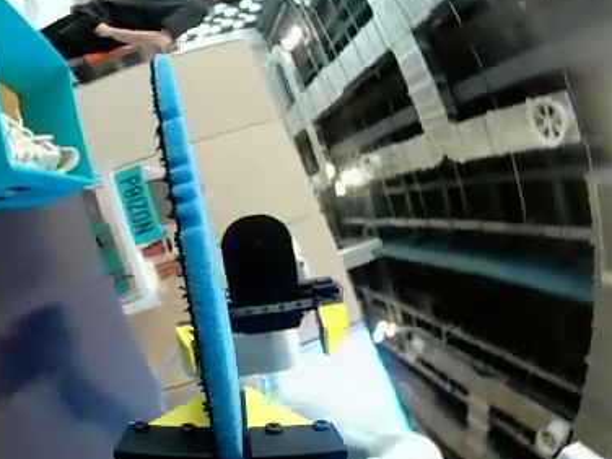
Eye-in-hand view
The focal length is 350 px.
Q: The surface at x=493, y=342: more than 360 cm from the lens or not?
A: yes
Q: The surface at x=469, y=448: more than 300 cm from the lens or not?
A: yes
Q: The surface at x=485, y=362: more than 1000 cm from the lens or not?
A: no
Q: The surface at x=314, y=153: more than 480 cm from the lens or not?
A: yes
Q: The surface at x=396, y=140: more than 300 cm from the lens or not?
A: yes
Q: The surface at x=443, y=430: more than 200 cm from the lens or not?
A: yes
